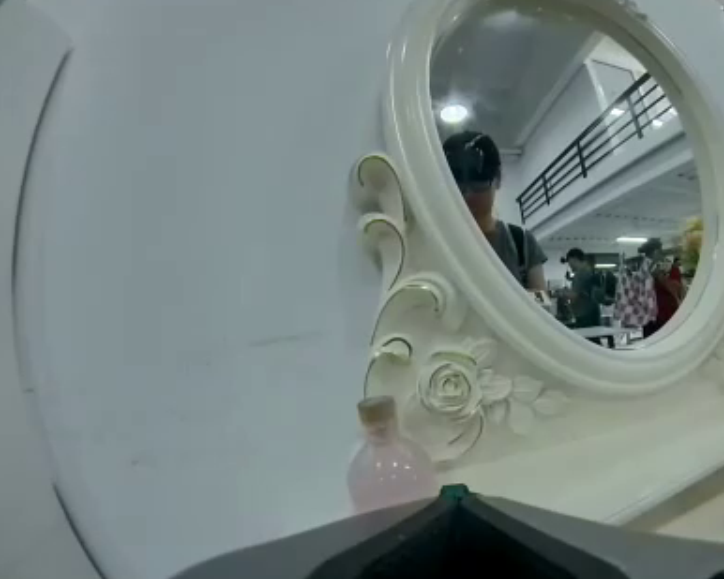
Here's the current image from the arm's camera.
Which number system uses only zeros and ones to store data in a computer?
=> Binary
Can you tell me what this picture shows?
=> It shows an ornate cream-coloured mirror against a pale wall, with a small pink bottle near its base and people visible in the reflection.
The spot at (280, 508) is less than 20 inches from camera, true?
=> Yes.
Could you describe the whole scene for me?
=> A cream mirror frame with carved scrolls and a rose stands in front of a plain pale surface, with a cork-topped pink bottle beside it. The glass reflects a person in dark clothing, other people farther back, and a large indoor space with a railed upper level. The dark tip of the gripper pokes in at the bottom.
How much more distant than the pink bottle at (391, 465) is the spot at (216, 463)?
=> 5.3 inches.
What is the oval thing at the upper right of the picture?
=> A mirror
